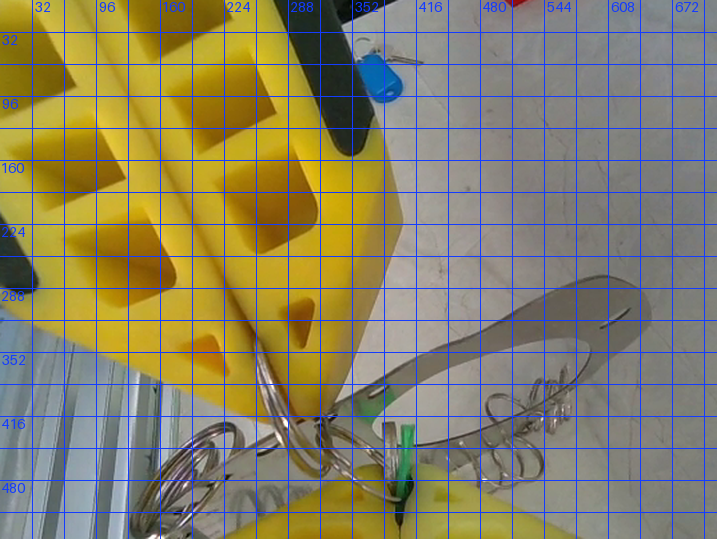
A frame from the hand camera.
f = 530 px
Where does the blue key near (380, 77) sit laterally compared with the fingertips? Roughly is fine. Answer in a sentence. Centering the tool tip on the blue key near (380, 77) calls for a sideways translation of 10 millimeters left.
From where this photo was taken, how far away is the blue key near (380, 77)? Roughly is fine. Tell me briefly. The depth of the blue key near (380, 77) is 346 millimeters.
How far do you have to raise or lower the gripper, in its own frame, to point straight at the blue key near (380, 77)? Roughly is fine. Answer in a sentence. In the gripper's frame, the blue key near (380, 77) sits relative to its pointing line, up or down, at 51 millimeters up.
